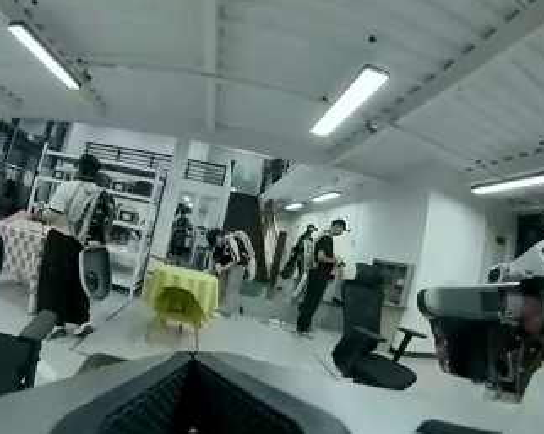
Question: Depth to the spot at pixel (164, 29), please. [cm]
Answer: It's 193.1 centimeters away.

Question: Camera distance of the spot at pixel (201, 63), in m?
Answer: 2.463 meters from the camera.

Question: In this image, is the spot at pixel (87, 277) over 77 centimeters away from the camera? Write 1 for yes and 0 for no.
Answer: 1

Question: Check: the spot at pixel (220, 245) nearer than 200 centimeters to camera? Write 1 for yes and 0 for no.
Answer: 0

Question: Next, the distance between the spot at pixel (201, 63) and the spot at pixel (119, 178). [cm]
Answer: approx 205.8 centimeters

